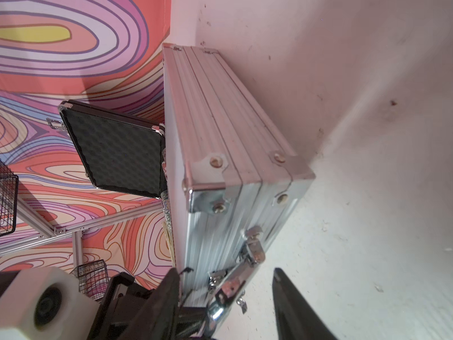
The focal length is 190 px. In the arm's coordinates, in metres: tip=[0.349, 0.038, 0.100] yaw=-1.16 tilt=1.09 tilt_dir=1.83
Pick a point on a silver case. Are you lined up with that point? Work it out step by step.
Silver case: pixel (219, 124)
Where the gripper would land, going straight down: (340, 225)
Error right in the picture ≈ -0.039 m
Error up in the picture ≈ 0.066 m
Picture right, in the arm's axes = (cos(yaw), sin(yaw)) = (cos(-1.16), sin(-1.16)) = (0.399, -0.917)
Picture up, in the arm's axes = (-sin(yaw), cos(yaw)) = (0.917, 0.399)
Move = error right × picture right + error up × picture up = -0.039 × (0.399, -0.917) + 0.066 × (0.917, 0.399) = (0.045, 0.062) m
Goal = tip + move = (0.349, 0.038) + (0.045, 0.062) = (0.394, 0.100) m
Length of the move = √(0.045² + 0.062²) = 0.077 m
Lined up (within 0.02 m)? 0.077 ≥ 0.02, so no
